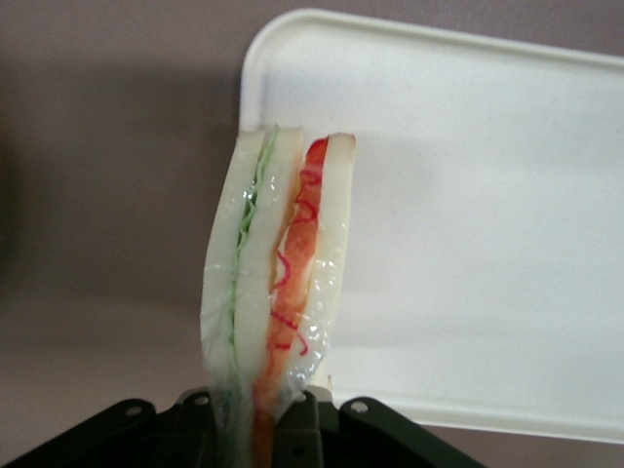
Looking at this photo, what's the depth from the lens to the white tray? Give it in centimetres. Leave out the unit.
25.7
